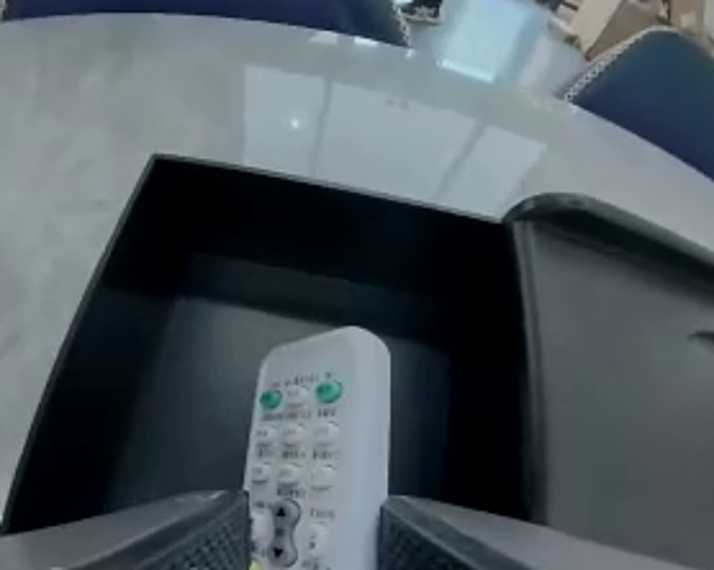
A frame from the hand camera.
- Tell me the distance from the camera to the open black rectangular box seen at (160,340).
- 136 mm.
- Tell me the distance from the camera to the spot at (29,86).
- 195 mm.
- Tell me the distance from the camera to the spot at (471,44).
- 2055 mm.
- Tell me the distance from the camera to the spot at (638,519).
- 81 mm.
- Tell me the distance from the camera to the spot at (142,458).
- 115 mm.
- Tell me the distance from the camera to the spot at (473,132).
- 262 mm.
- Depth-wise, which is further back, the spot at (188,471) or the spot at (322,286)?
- The spot at (322,286).
